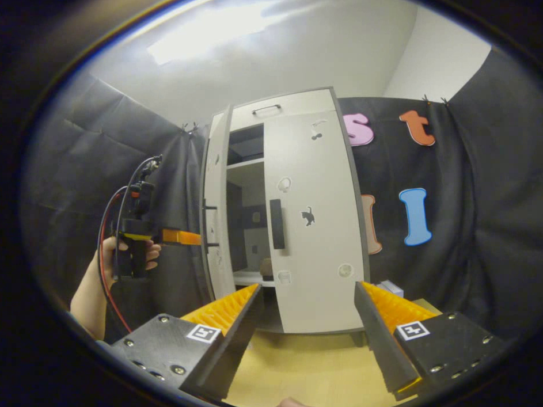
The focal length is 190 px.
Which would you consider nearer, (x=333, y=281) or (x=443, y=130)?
(x=333, y=281)

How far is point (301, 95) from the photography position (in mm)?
612

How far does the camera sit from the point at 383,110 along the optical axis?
0.806 m

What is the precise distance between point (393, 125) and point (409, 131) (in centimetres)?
10.2

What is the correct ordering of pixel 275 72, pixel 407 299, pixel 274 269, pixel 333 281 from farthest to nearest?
pixel 275 72, pixel 407 299, pixel 274 269, pixel 333 281

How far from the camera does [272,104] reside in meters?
0.644

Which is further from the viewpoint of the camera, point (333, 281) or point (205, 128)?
point (205, 128)

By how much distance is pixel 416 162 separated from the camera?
2.358 feet

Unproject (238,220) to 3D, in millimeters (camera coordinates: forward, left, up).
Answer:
(852, 158, -90)

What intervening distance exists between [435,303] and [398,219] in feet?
2.081

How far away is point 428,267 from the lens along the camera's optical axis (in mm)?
634

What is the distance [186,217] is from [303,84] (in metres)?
1.982

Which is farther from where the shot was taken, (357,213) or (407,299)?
(407,299)

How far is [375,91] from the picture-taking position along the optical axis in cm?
169.8

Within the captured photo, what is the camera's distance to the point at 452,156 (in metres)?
0.627

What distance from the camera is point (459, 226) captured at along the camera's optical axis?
0.582 metres

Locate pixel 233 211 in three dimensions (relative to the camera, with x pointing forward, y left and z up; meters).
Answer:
(0.823, 0.173, -0.040)

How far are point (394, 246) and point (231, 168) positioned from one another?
839mm

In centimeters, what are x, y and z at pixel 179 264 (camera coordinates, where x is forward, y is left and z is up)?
(82.6, 48.8, -34.2)

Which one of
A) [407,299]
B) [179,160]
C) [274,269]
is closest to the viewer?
[274,269]

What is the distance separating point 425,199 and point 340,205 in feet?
2.018

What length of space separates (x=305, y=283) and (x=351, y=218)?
24.2 centimetres

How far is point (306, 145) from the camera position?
0.547 m
